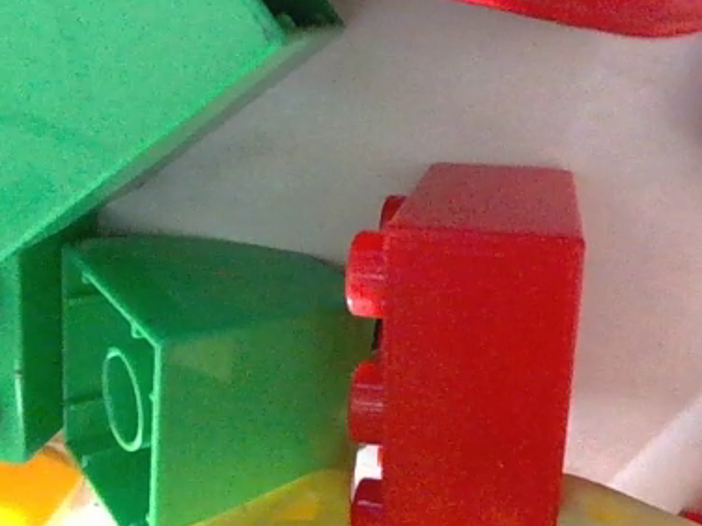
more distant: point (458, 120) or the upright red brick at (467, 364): Point (458, 120)
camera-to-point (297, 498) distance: 3.3 in
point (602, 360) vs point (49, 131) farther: Point (602, 360)
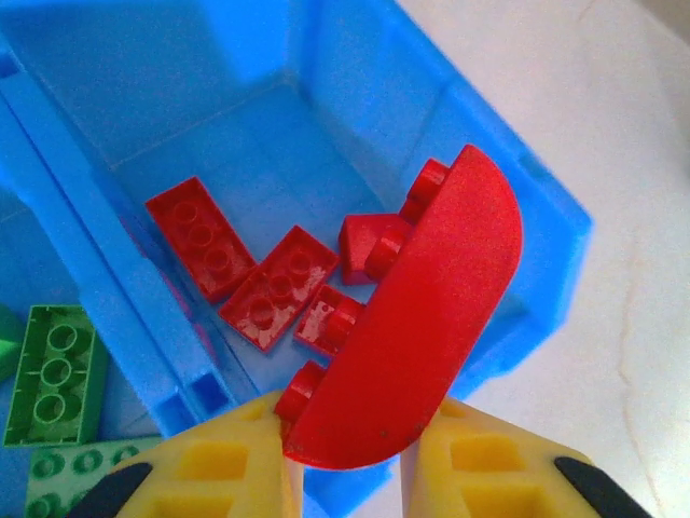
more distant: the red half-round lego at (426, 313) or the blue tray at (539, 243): The blue tray
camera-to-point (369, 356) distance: 2.8 in
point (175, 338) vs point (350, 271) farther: Point (350, 271)
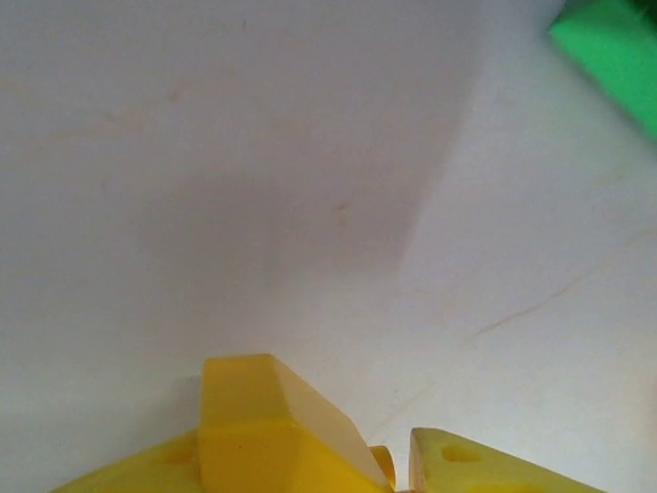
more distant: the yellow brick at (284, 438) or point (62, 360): Point (62, 360)
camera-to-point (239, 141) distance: 4.3 in
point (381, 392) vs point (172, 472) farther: Point (381, 392)
